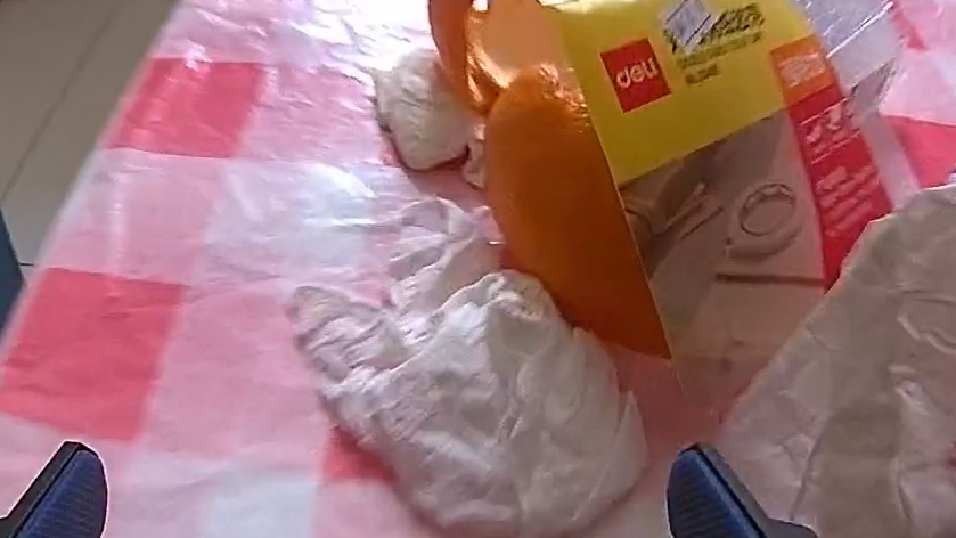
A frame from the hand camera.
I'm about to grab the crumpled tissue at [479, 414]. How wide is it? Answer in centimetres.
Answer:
6
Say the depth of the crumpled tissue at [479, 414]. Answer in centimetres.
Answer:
18
